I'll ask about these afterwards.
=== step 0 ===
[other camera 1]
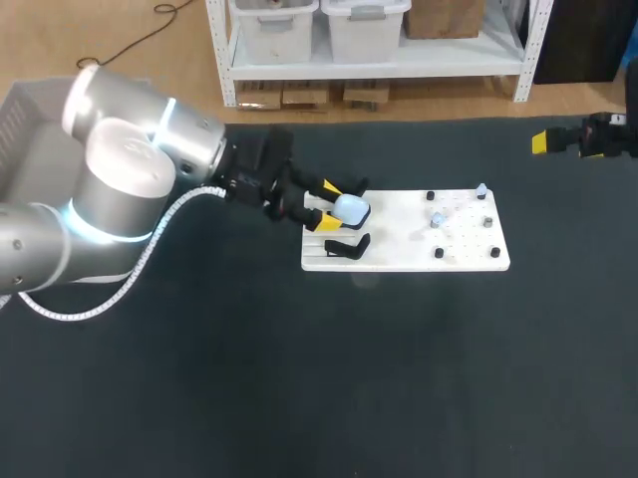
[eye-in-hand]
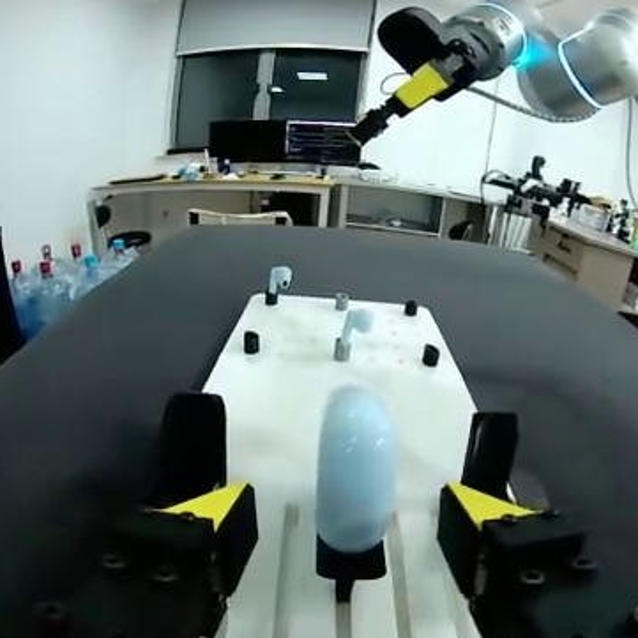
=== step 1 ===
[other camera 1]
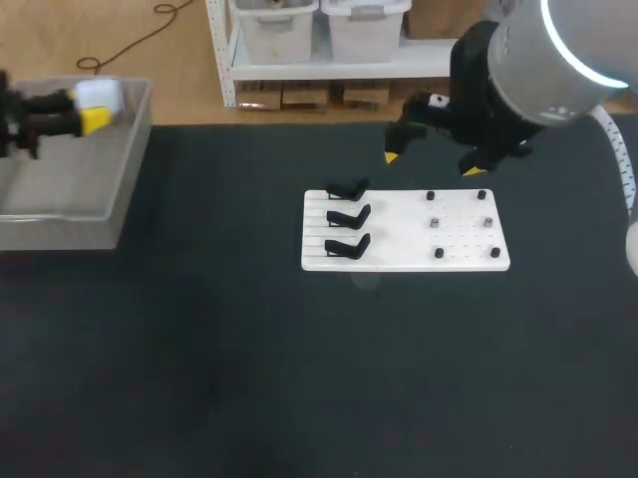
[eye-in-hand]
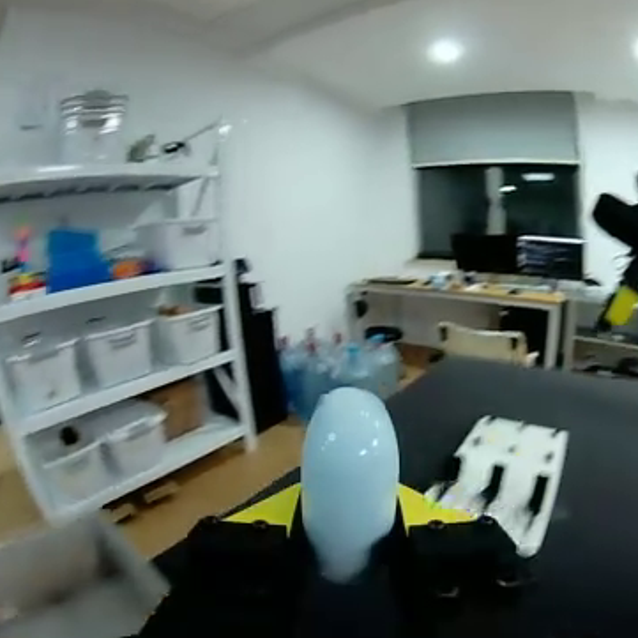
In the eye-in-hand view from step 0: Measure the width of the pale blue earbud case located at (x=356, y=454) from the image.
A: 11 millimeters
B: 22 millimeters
B

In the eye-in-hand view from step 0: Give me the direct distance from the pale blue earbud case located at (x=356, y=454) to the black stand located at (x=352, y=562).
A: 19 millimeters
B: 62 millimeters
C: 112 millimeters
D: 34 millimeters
D

